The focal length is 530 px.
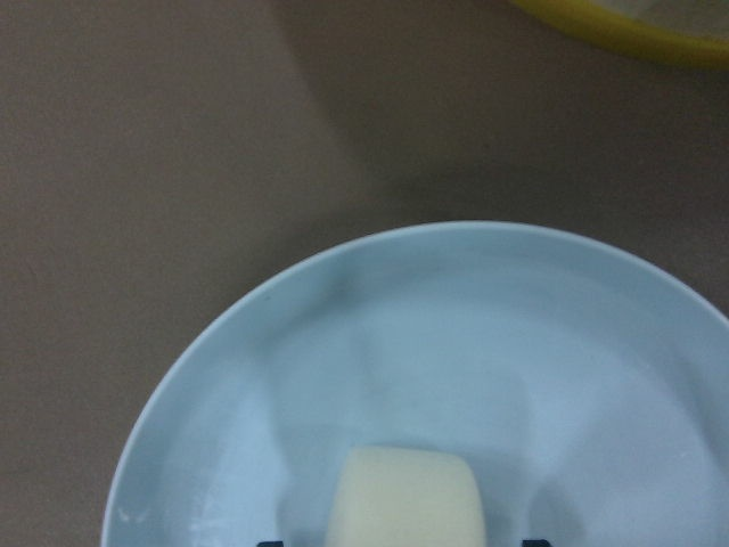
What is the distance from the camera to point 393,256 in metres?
0.136

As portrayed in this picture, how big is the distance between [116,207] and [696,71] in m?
0.164

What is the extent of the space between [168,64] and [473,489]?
0.136 metres

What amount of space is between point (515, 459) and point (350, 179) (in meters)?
0.093

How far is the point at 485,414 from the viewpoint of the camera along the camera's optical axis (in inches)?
5.94

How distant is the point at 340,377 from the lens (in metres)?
0.149

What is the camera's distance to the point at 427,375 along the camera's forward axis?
0.491 feet

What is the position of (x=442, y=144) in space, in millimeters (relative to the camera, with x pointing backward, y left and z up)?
(-145, -21, 36)

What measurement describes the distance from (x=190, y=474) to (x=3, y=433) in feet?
0.189

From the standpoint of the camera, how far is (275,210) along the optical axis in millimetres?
147

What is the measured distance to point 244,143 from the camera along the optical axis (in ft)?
0.476

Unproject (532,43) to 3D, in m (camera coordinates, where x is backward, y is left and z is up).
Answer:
(-0.143, -0.045, 0.063)

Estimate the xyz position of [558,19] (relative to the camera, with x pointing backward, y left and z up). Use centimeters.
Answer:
(-13.8, -5.0, 6.7)

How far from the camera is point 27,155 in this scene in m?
0.145

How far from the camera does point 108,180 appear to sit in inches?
5.75

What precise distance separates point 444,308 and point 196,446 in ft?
0.256

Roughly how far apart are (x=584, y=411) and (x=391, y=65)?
0.111 meters

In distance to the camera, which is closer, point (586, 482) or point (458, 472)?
point (458, 472)

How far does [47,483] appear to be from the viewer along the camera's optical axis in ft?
0.505
